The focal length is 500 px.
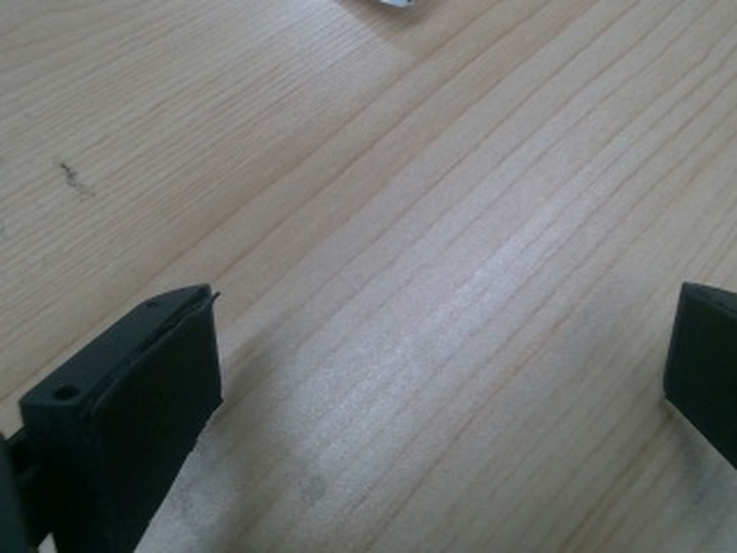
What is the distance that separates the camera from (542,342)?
0.11 meters

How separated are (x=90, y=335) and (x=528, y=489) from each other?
10.4cm

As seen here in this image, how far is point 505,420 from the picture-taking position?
0.10 metres

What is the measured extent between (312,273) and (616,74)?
0.327ft

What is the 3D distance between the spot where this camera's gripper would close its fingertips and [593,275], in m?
0.04

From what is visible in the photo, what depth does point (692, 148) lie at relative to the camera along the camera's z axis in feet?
0.40

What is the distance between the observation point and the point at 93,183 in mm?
136

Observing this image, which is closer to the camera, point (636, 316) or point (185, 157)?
point (636, 316)

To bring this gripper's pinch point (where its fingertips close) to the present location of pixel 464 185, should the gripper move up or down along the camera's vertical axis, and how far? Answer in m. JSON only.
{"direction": "up", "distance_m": 0.030}

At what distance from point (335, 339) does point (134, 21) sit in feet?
0.41

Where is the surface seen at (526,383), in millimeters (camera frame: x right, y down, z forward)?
(34, 23, 106)

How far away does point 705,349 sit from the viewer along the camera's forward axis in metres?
0.08

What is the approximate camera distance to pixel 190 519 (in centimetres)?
10.2

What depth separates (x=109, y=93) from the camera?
14.8cm

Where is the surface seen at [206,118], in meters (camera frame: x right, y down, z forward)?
(-0.045, -0.044, 0.142)

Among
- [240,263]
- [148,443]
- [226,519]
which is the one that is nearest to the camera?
[148,443]

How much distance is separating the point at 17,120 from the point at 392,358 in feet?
0.42

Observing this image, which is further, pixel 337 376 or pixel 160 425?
pixel 337 376

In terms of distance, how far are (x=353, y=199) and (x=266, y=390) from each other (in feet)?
0.17

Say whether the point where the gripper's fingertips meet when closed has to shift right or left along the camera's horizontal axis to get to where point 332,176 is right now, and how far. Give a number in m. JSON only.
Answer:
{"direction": "left", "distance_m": 0.023}

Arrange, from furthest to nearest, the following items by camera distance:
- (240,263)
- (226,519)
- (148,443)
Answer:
1. (240,263)
2. (226,519)
3. (148,443)

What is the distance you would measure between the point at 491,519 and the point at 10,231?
0.14 metres

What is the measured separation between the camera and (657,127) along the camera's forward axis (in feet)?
0.41

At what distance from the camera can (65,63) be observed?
0.15 metres

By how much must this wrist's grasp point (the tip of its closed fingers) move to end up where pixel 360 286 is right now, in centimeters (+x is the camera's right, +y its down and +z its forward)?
(-1.6, -0.5, 0.5)

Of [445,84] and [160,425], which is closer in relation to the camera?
[160,425]

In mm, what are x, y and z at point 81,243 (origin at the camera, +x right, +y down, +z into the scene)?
(-73, -8, 129)
